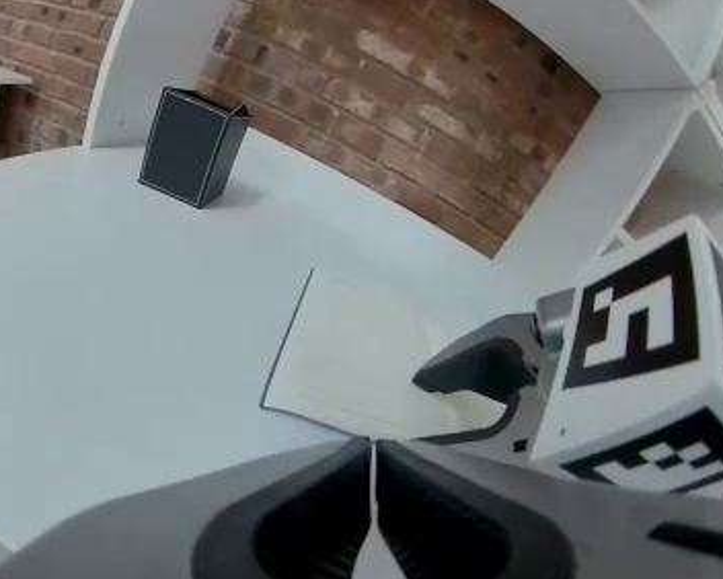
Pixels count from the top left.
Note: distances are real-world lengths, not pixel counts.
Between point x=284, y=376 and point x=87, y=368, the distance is 124 mm.
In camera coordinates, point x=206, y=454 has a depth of 142 mm.
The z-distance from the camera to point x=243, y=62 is 535 mm.
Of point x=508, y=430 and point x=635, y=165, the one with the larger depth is point x=635, y=165.
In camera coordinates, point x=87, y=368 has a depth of 139 mm.
